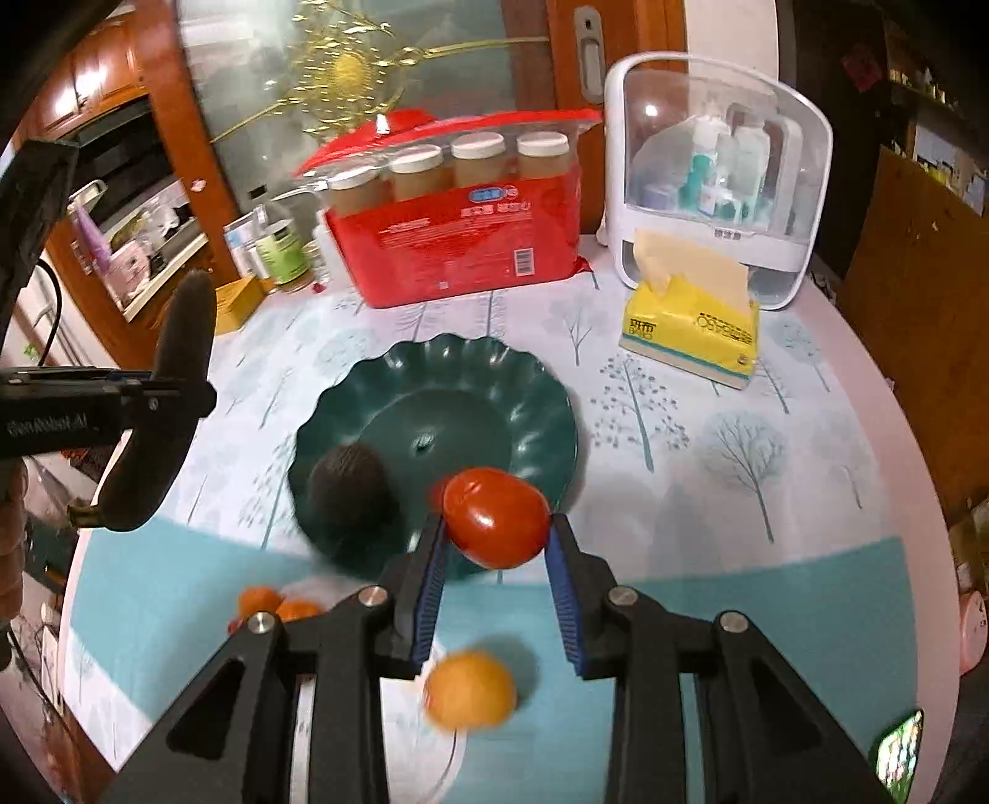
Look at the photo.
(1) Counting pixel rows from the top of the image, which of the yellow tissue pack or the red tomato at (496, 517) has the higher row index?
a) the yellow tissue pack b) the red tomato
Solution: b
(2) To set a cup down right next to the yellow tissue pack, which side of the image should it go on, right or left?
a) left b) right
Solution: b
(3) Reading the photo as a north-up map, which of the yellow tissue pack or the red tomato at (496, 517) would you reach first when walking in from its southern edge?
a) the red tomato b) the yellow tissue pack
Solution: a
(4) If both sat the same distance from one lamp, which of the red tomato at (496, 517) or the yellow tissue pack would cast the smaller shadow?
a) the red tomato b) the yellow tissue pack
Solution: a
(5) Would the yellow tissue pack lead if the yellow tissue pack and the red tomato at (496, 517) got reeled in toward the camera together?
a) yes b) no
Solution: b
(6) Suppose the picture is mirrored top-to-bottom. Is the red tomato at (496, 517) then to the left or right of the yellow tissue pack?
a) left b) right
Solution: a
